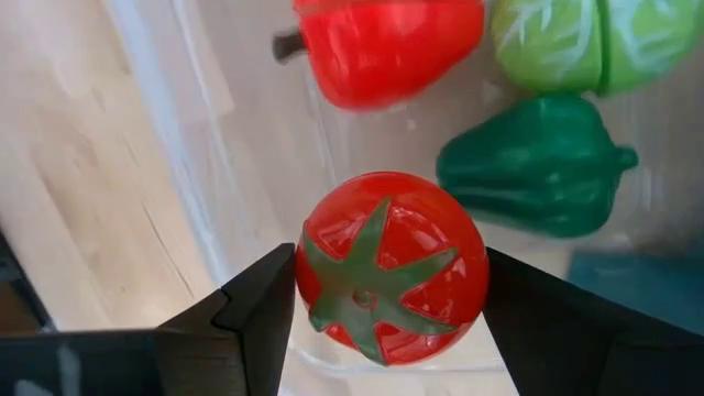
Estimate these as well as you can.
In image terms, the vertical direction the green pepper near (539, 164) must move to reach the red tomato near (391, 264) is down.
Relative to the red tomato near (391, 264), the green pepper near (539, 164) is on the right in the image.
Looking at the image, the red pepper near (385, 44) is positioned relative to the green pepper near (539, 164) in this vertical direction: up.
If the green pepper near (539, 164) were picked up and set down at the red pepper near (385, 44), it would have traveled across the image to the left.
